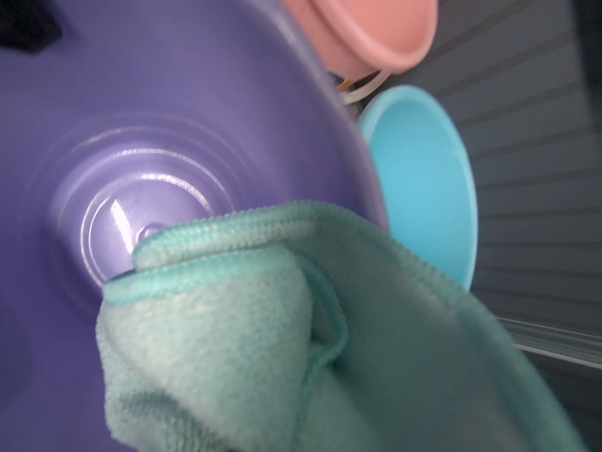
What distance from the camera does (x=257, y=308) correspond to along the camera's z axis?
5.4 cm

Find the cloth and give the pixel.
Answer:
(251, 333)

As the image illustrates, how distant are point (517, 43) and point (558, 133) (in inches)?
5.10

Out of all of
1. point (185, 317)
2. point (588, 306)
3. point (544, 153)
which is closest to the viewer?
point (185, 317)

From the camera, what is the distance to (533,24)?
0.34m

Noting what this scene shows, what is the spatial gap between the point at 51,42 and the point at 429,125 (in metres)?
0.32

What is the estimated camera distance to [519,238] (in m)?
0.47

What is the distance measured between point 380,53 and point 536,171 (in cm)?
35.6

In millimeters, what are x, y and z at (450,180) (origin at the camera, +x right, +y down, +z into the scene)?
(186, -53, 326)

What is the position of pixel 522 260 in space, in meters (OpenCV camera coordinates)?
(0.407, 0.058, 0.488)

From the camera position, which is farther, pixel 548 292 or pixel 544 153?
pixel 548 292

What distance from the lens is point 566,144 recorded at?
1.223 ft

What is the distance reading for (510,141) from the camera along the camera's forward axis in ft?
1.34

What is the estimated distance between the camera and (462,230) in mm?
318

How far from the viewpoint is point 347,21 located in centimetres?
19.9

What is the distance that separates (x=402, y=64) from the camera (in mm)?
238

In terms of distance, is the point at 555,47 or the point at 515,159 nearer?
the point at 555,47

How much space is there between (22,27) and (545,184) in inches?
22.43
